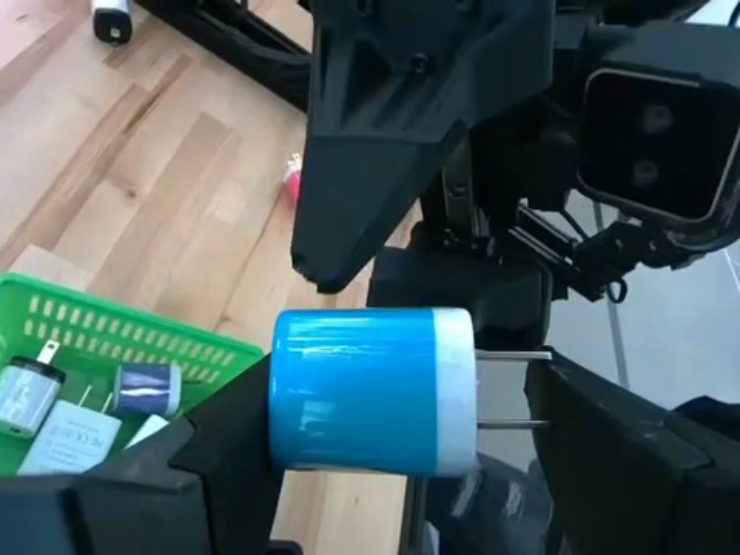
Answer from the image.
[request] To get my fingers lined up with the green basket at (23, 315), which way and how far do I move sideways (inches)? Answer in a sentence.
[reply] To line the gripper up with the green basket at (23, 315), it needs to move 7.9 inches left.
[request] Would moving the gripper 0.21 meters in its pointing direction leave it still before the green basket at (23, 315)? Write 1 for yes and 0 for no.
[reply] 0
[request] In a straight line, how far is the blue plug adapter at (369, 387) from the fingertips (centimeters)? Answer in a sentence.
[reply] The distance from the fingertips to the blue plug adapter at (369, 387) is 3.2 centimeters.
